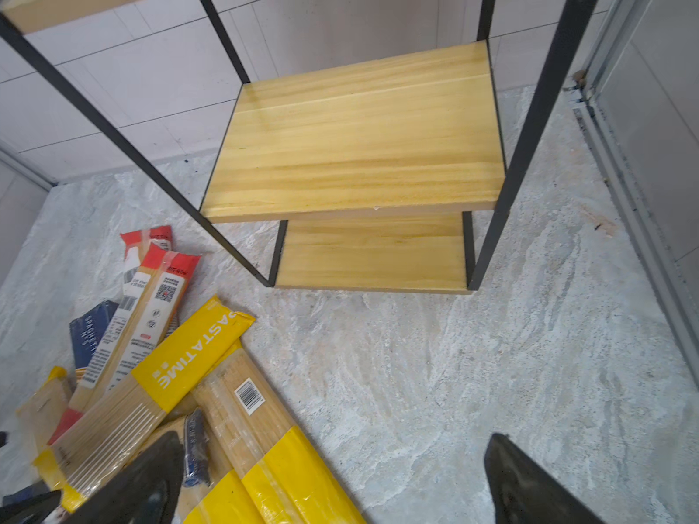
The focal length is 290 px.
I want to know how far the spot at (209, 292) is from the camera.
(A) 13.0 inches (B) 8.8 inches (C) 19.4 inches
(C) 19.4 inches
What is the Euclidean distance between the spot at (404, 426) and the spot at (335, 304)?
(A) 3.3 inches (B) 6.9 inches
(B) 6.9 inches
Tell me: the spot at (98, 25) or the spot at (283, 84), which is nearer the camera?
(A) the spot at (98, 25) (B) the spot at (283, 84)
(B) the spot at (283, 84)
